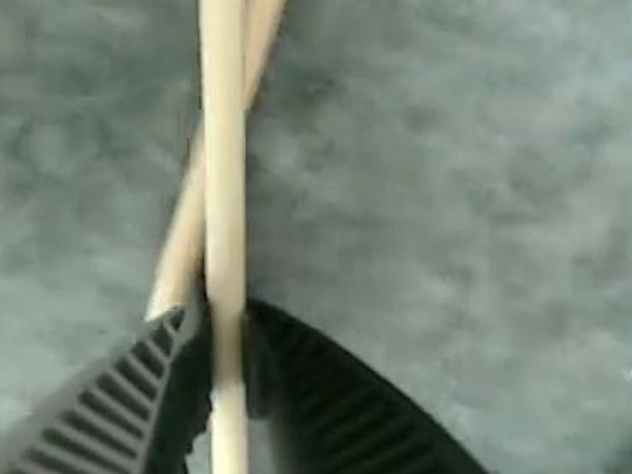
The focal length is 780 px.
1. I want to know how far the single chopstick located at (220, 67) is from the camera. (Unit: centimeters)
Roughly 10.3 centimeters
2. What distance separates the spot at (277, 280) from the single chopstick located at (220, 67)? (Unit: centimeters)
Roughly 3.3 centimeters
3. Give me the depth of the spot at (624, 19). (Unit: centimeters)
Roughly 10.3 centimeters
